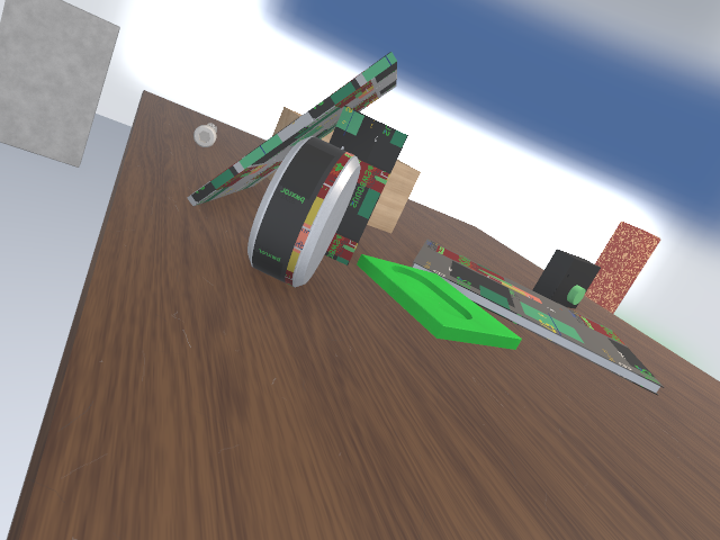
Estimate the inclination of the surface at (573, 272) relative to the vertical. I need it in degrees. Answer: 0 degrees
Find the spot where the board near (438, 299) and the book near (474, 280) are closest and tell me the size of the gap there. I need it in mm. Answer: 5 millimetres
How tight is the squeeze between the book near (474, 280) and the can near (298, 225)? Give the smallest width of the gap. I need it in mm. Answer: 149 millimetres
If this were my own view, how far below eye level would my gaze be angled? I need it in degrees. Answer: 15 degrees
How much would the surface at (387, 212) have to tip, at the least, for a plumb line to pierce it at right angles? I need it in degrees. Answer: 90 degrees
